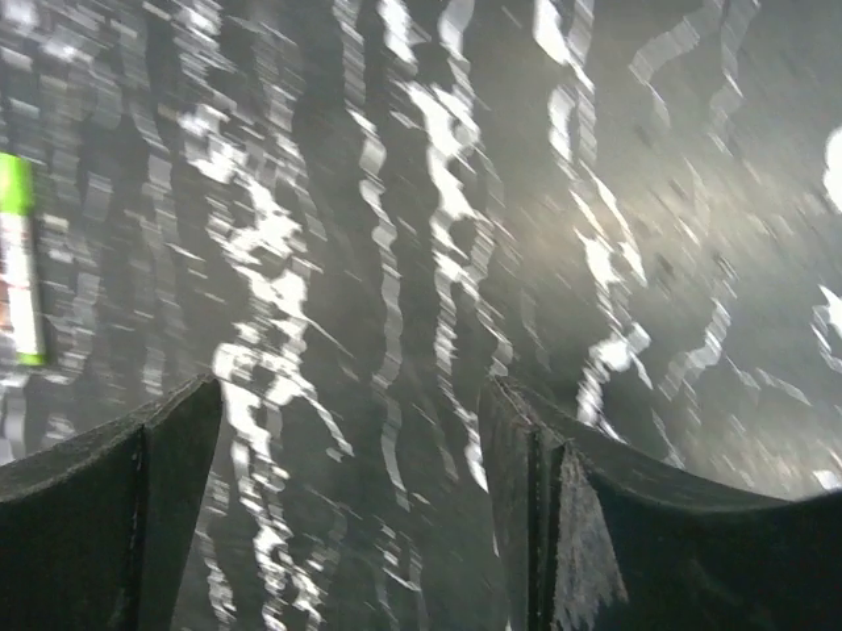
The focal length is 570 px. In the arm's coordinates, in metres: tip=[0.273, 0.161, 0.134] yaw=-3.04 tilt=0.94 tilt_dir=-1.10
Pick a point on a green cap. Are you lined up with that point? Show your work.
Green cap: at (8, 170)
Where the gripper would land if lowered vertically: (475, 352)
Gap right in the image: about -0.322 m
Gap up in the image: about 0.115 m
Image right, in the arm's axes = (cos(yaw), sin(yaw)) = (cos(-3.04), sin(-3.04)) = (-0.995, -0.101)
Image up, in the arm's axes = (-sin(yaw), cos(yaw)) = (0.101, -0.995)
Move = gap right * image right + gap up * image up = -0.322 * (-0.995, -0.101) + 0.115 * (0.101, -0.995) = (0.332, -0.082) m
New position = tip + move = (0.273, 0.161) + (0.332, -0.082) = (0.605, 0.079) m
Distance to move = sqrt(0.332^2 + (-0.082)^2) = 0.342 m
Lined up (within 0.02 m)? 0.342 >= 0.02, so no
